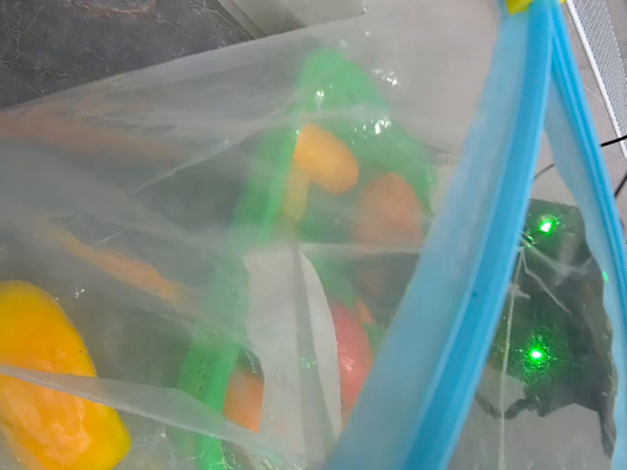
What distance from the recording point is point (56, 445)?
0.769 ft

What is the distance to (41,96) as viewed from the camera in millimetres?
324

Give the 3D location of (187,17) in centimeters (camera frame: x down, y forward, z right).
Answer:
(-18.7, 43.3, -11.5)

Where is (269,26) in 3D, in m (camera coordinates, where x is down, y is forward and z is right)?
(-0.220, 0.526, -0.048)

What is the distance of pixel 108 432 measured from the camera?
0.804 feet

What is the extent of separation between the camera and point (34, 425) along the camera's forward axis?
231 millimetres

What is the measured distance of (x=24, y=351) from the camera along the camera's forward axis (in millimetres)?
232

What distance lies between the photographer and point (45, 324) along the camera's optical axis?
0.792ft

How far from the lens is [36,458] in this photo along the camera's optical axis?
24.1 centimetres

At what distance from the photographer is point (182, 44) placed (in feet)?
1.391

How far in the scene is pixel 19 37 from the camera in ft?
1.053
